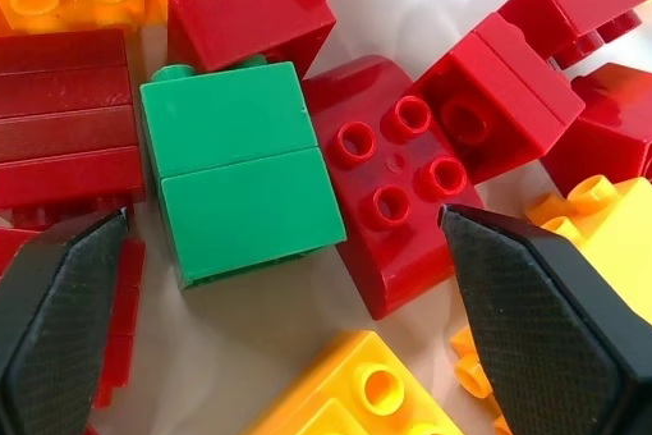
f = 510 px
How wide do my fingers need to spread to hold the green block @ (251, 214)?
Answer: 1.8 centimetres
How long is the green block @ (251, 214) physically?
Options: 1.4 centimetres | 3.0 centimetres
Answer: 3.0 centimetres
